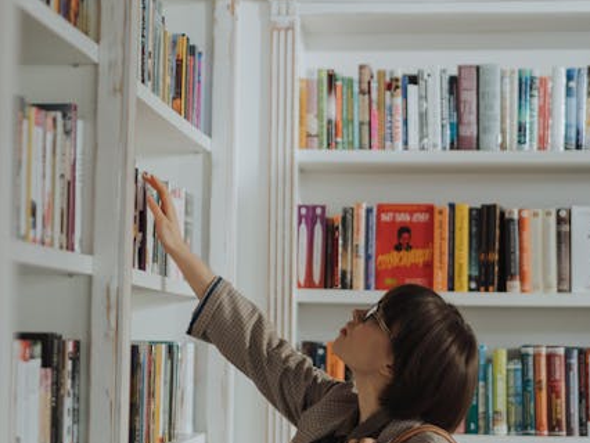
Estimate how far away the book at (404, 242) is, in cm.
314.3
